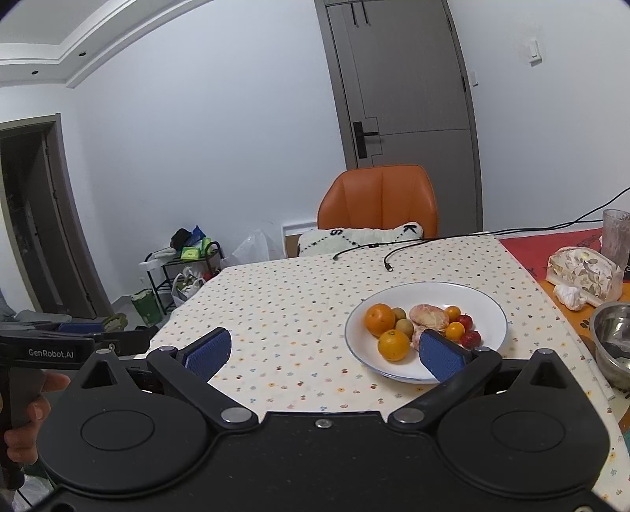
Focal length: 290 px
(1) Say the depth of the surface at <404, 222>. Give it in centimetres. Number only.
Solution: 104.8
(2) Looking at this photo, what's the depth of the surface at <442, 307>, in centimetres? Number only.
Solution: 40.2
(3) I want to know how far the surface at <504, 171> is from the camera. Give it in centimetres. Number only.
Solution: 134.1
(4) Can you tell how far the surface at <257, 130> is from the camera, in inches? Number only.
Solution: 70.7
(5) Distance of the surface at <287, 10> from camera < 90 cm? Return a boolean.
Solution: False
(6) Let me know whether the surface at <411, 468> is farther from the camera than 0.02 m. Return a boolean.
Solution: True
